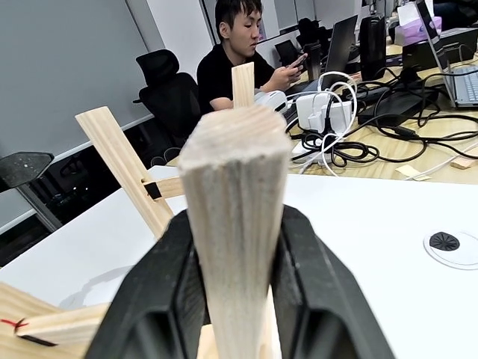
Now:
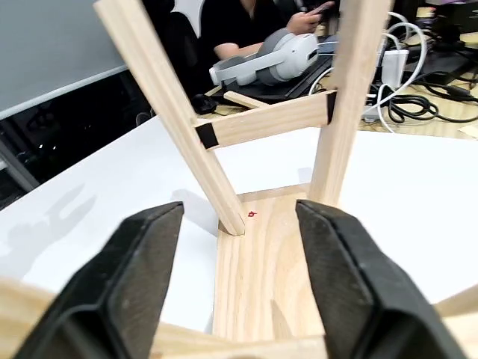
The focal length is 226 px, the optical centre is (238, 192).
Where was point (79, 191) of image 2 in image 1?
[85, 235]
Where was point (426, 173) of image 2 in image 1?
[352, 214]
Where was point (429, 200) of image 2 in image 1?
[349, 238]
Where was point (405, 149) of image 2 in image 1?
[342, 191]
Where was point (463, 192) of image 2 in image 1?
[379, 230]
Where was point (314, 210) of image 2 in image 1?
on the gripper
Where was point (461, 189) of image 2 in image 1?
[378, 227]
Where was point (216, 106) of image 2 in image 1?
hidden
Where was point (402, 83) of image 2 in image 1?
[357, 127]
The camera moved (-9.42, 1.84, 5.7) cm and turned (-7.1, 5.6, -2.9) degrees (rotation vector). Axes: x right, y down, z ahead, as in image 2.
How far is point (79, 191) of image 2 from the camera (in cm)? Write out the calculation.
Match in image 1: (85, 235)
Lens distortion: small
With the camera's turn undone = (85, 235) rotated by (7.1, -5.6, 2.9) degrees = (52, 200)
Shift in x = 52 - 79 = -27 px
Pixels from centre = 52 - 238 = -186 px
Depth = (focal length * move right - pixels from centre * move ahead) / shift = (226 * (-9.42) - (-186) * 5.7) / (-27) = (-2128.92 - (-1060.2)) / (-27) = -1068.72 / (-27) = 39.6 cm
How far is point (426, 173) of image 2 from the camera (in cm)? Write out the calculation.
Match in image 1: (352, 214)
Lens distortion: small
With the camera's turn undone = (352, 214) rotated by (7.1, -5.6, 2.9) degrees = (324, 190)
Shift in x = 324 - 426 = -102 px
Pixels from centre = 324 - 238 = 86 px
Depth = (focal length * move right - pixels from centre * move ahead) / shift = (226 * (-9.42) - 86 * 5.7) / (-102) = (-2128.92 - 490.2) / (-102) = -2619.12 / (-102) = 25.7 cm
